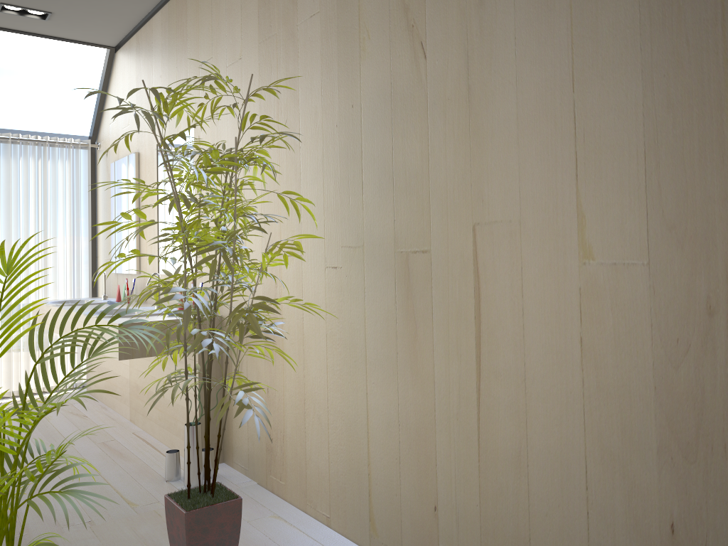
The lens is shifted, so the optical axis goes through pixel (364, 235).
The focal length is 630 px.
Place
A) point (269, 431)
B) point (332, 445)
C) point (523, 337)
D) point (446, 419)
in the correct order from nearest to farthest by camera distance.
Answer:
point (523, 337), point (446, 419), point (332, 445), point (269, 431)

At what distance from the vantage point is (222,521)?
2.09 m

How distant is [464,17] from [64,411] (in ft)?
13.4

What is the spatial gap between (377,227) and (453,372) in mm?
592

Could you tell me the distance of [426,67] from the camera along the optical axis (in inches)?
80.9

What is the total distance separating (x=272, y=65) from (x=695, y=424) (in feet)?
7.39

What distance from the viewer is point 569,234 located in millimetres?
1615

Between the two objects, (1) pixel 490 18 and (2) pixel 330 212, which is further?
(2) pixel 330 212

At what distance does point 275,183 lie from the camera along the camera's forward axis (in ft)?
9.42

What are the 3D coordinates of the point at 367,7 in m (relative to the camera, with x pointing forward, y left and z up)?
(2.31, -0.01, 0.84)

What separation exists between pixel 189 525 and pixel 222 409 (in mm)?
390

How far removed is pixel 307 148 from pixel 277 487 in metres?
1.53

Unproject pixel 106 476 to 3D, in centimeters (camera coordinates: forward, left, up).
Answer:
(315, 129, -121)

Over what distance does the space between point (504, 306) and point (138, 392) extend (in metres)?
3.05

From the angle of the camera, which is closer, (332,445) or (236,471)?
(332,445)

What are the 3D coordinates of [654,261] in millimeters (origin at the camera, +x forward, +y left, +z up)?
(1435, -662, -59)

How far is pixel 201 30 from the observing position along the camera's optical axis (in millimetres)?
3574

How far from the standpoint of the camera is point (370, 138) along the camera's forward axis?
2.30 metres

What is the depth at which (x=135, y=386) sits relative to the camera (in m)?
4.11

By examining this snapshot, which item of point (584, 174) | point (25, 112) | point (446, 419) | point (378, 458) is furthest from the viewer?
point (25, 112)

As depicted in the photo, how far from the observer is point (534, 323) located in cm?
170

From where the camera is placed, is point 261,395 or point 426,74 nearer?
point 426,74

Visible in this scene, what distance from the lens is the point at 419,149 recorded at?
2.08 meters
